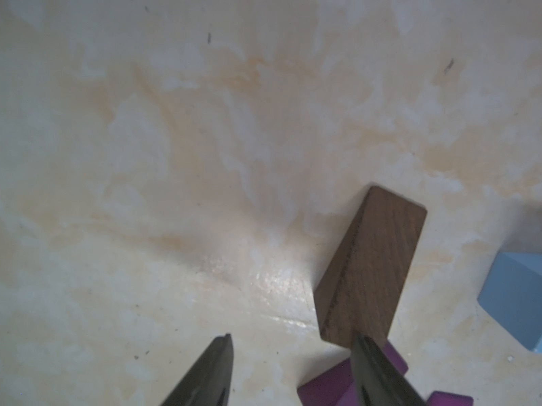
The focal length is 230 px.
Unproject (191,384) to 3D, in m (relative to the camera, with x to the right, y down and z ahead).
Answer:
(-0.023, 0.050, 0.066)

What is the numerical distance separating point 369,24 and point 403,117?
32 mm

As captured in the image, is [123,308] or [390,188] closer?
[390,188]

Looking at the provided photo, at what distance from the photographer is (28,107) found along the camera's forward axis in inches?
3.61

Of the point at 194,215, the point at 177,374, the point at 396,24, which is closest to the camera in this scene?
the point at 396,24

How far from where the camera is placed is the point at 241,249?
0.347ft

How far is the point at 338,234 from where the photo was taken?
101mm

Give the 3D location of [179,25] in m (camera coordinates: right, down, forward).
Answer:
(-0.030, -0.055, 0.082)

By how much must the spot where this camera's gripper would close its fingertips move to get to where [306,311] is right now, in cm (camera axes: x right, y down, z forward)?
(1.2, -0.3, 2.2)

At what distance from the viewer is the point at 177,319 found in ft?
0.391

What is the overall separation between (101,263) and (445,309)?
0.173m

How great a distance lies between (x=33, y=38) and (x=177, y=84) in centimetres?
4.8

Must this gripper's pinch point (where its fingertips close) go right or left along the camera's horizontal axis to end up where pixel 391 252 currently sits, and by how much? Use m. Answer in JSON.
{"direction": "right", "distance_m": 0.045}

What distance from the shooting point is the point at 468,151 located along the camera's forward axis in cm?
8.8

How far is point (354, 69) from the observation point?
8.2cm

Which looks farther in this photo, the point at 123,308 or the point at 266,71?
the point at 123,308

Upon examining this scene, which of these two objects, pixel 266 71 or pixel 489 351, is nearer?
pixel 266 71

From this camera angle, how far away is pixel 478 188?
92 mm

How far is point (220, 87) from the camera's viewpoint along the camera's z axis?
8.6 cm

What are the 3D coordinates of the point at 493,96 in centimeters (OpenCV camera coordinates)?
(8.4, -3.7, 8.2)

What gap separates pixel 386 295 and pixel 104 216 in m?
0.126

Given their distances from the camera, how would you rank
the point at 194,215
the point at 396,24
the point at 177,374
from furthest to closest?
the point at 177,374, the point at 194,215, the point at 396,24

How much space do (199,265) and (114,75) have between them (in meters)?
0.077

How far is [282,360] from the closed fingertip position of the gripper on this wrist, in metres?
0.044

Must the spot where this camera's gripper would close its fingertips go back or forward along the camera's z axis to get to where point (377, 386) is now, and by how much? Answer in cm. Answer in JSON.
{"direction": "back", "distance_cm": 2.8}

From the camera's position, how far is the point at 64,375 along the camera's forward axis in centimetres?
13.4

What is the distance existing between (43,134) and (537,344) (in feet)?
0.693
